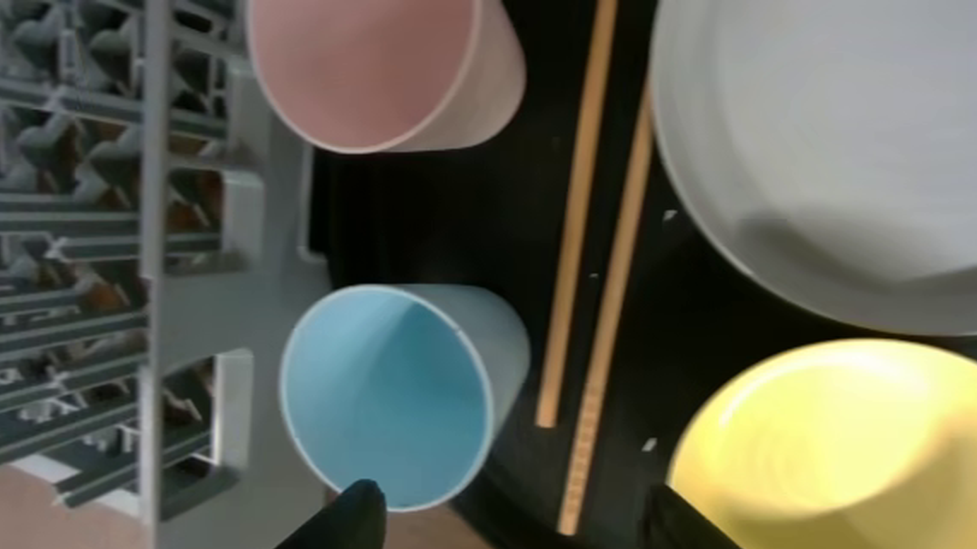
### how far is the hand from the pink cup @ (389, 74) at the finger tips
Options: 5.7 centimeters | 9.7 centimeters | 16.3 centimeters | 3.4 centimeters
16.3 centimeters

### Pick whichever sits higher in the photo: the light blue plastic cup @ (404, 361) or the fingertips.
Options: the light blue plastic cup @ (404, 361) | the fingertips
the light blue plastic cup @ (404, 361)

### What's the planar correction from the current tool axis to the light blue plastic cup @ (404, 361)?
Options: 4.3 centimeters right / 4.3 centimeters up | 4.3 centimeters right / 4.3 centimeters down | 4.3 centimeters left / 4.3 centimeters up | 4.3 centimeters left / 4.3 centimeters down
4.3 centimeters left / 4.3 centimeters down

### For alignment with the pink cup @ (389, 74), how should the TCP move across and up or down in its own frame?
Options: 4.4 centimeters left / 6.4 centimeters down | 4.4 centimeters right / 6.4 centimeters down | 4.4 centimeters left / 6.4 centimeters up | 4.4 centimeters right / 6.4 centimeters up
4.4 centimeters left / 6.4 centimeters up

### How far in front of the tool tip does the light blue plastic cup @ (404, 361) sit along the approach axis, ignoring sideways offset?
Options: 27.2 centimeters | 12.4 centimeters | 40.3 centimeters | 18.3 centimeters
12.4 centimeters

